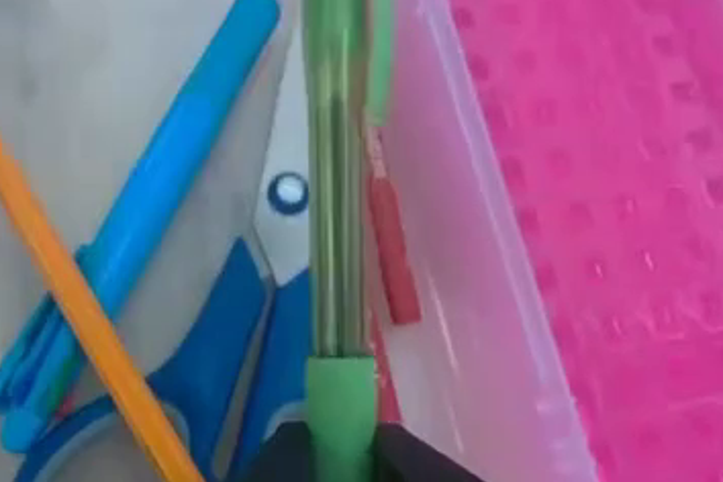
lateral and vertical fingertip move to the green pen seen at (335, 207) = 0 cm to the left, 4 cm up
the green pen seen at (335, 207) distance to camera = 10 cm
